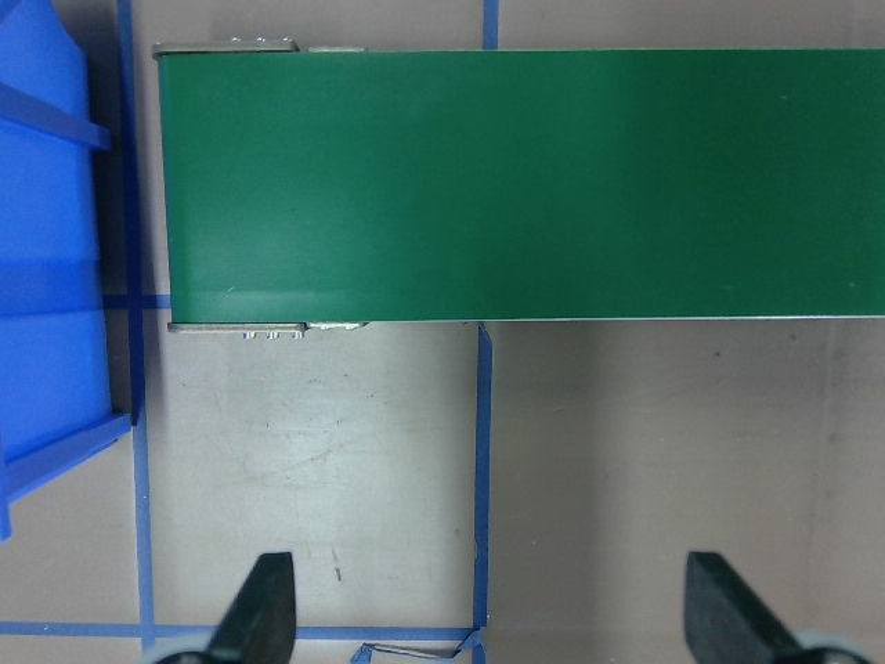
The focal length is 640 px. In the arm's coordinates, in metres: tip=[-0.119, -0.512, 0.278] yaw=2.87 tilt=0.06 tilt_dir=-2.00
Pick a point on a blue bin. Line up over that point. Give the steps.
Blue bin: at (57, 418)
Going straight down, the gripper lands at: (463, 393)
Offset right in the picture ≈ -0.242 m
Offset up in the picture ≈ 0.000 m
Picture right, in the arm's axes = (cos(yaw), sin(yaw)) = (cos(2.87), sin(2.87)) = (-0.963, 0.268)
Picture up, in the arm's axes = (-sin(yaw), cos(yaw)) = (-0.268, -0.963)
Move = offset right · picture right + offset up · picture up = -0.242 · (-0.963, 0.268) + 0.000 · (-0.268, -0.963) = (0.233, -0.065) m
Goal = tip + move = (-0.119, -0.512) + (0.233, -0.065) = (0.114, -0.577) m
Distance to move = √(0.233² + (-0.065)²) = 0.242 m
Already lined up (within 0.02 m)? 0.242 ≥ 0.02, so no
